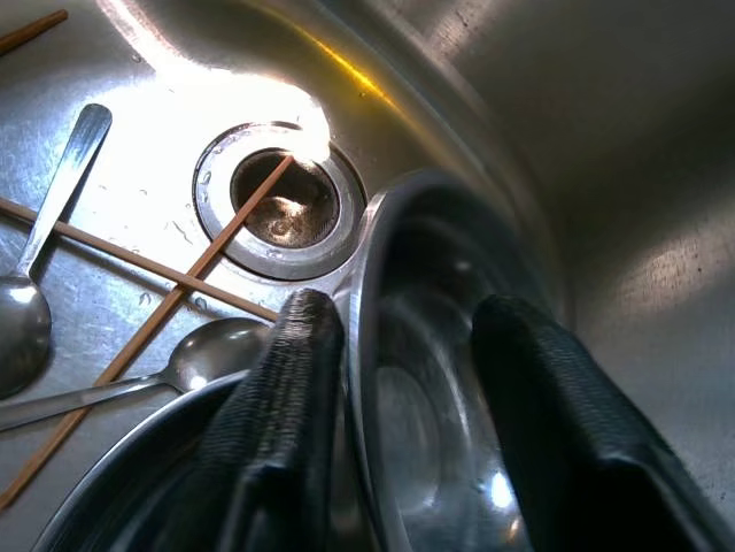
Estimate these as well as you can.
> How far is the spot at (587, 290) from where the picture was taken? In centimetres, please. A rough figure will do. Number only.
29
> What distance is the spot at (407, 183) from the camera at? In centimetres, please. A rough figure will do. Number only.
13
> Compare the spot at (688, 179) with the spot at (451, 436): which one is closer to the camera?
spot at (451, 436)
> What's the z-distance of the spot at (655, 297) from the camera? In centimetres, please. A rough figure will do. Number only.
25
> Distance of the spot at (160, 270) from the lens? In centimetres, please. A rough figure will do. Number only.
24
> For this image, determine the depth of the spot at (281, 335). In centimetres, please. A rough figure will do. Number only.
8
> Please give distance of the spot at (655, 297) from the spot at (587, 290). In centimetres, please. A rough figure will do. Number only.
4
